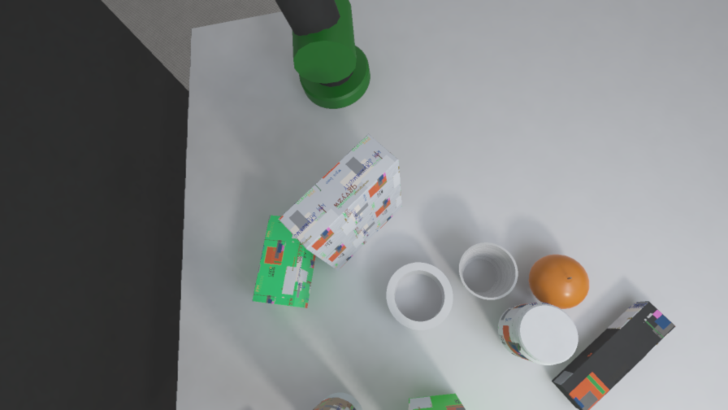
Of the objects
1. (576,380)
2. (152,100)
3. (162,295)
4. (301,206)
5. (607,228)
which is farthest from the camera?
(152,100)

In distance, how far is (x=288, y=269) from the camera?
57.0cm

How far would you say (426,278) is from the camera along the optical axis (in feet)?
2.021

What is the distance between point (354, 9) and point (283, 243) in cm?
54.0

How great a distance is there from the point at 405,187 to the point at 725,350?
0.525 metres

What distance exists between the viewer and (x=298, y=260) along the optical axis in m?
0.572

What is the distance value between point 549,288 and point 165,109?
3.069 ft

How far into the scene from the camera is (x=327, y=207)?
0.457 m

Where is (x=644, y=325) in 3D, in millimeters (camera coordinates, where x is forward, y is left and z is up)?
(526, -398, -171)

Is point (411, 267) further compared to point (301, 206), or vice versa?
point (411, 267)

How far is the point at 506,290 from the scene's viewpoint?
0.531 m

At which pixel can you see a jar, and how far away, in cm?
[538, 333], 47.3 cm

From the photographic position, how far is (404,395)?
0.568 m

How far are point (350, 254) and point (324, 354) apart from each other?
16.5 cm

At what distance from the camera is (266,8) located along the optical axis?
187.7 centimetres

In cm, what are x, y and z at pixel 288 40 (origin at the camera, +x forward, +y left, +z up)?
(79.8, 16.3, 35.3)

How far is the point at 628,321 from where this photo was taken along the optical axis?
20.86 inches

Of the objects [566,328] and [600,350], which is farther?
[600,350]

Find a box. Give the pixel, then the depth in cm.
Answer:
[283, 268], 57.1 cm
